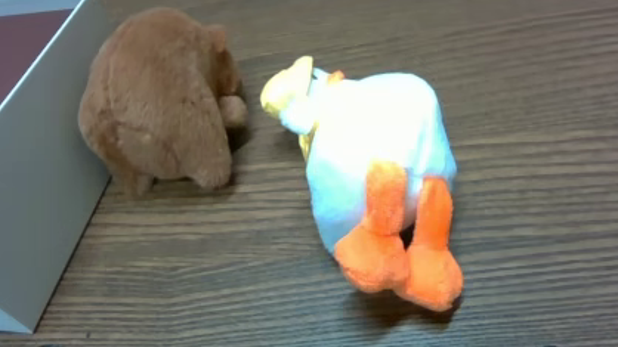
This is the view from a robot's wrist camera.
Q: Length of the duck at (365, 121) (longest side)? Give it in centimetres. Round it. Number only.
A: 13
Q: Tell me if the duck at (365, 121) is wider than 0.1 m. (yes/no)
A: No.
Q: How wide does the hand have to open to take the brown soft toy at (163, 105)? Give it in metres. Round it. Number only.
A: 0.10
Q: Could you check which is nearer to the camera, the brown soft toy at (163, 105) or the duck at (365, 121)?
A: duck
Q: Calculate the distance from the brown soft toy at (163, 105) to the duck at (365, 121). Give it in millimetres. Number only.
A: 113
